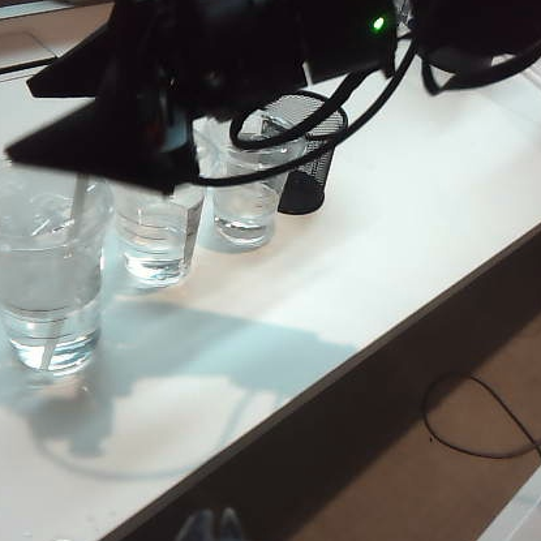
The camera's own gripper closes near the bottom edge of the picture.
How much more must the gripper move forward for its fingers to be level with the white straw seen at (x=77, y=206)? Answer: Approx. 29.9 centimetres.
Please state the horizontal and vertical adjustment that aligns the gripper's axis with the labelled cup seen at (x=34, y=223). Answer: It's 14.2 centimetres left and 5.8 centimetres down.
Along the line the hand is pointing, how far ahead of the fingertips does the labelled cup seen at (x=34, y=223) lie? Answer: Around 28.1 centimetres forward.
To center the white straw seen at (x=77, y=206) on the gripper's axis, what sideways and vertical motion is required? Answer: It's 12.0 centimetres left and 5.4 centimetres down.
